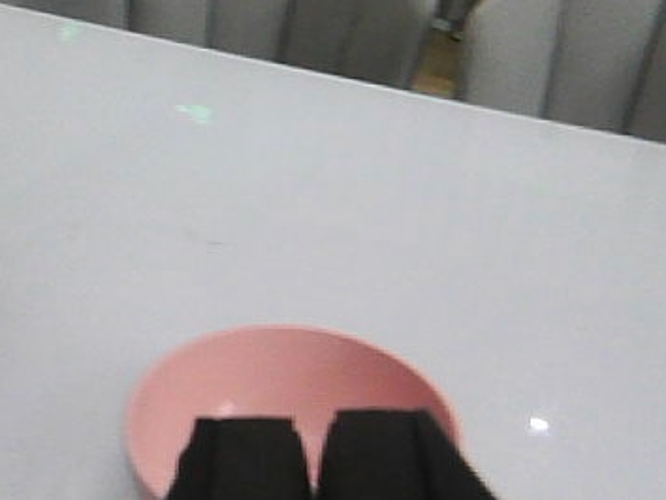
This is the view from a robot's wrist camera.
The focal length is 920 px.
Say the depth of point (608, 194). 77 cm
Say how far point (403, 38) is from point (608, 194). 61 cm
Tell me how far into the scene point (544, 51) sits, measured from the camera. 129 cm
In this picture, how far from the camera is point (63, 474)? 41 cm
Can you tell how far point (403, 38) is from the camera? 130 cm
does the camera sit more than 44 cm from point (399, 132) yes
